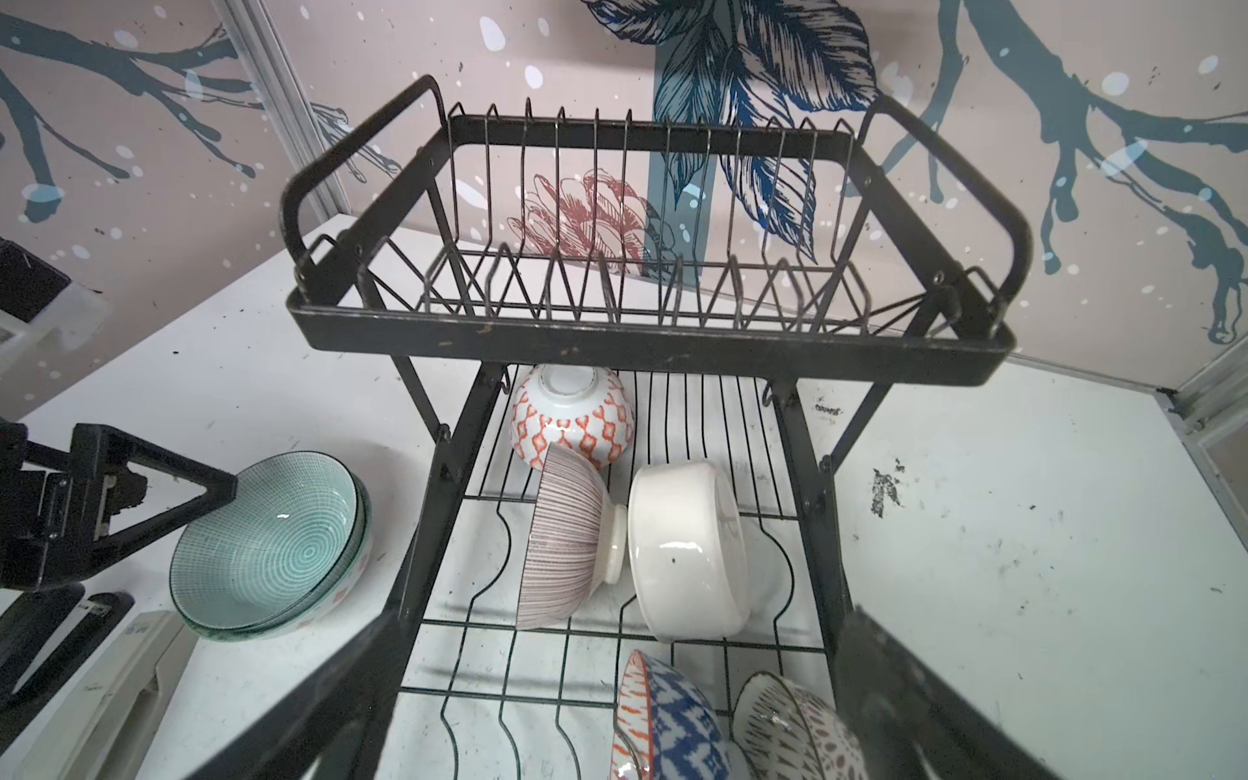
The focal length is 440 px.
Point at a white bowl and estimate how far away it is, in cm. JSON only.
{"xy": [569, 407], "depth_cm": 35.9}
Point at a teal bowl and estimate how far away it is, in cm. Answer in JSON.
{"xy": [266, 550], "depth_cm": 32.9}
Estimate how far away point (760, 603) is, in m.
0.330
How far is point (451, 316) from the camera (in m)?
0.158
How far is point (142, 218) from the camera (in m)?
0.542
